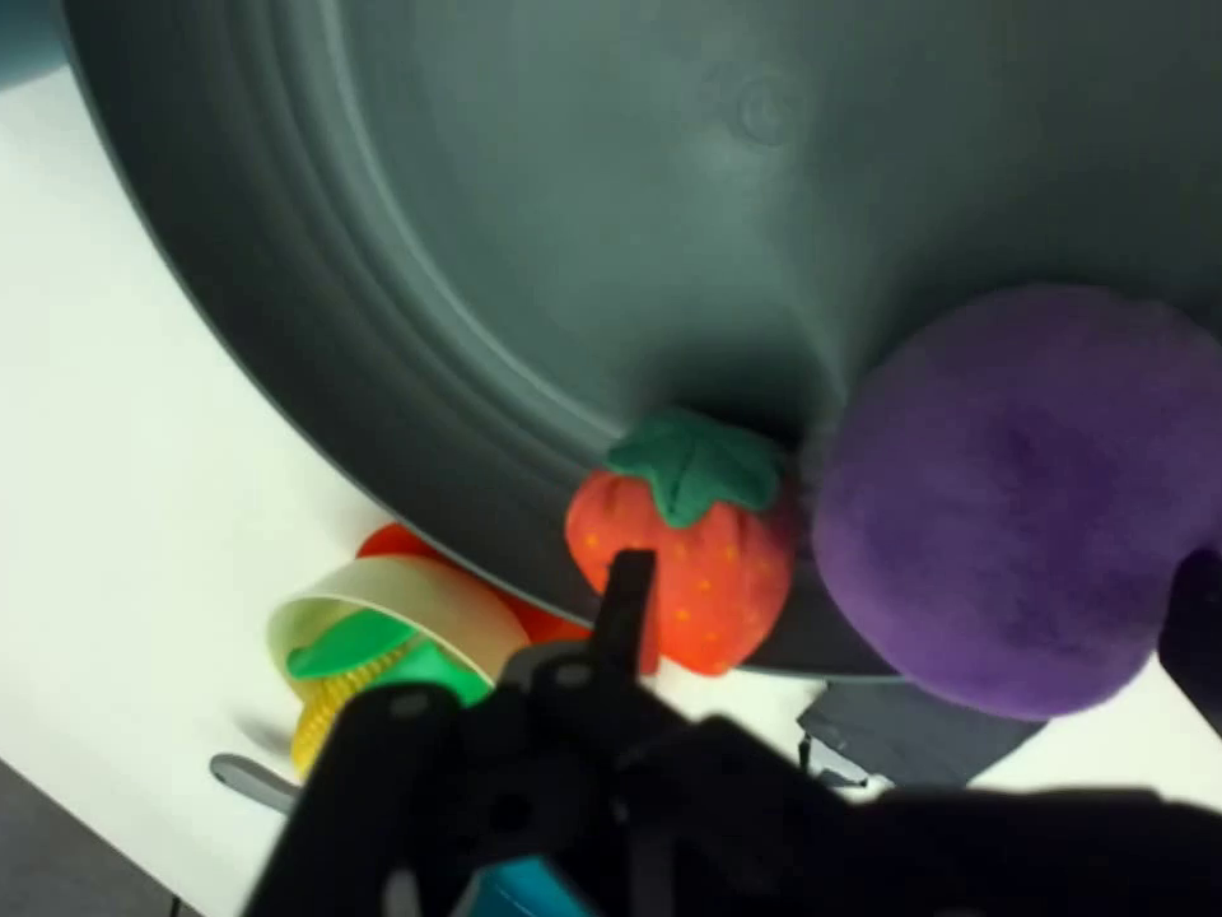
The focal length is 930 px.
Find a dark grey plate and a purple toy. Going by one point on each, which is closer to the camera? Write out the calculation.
Dark grey plate: at (532, 218), depth ≈ 20.3 cm
Purple toy: at (1041, 469), depth ≈ 14.9 cm
Comparison: 14.9 < 20.3
Answer: purple toy
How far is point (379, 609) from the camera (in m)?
0.237
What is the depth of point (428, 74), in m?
0.188
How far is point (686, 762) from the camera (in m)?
0.092
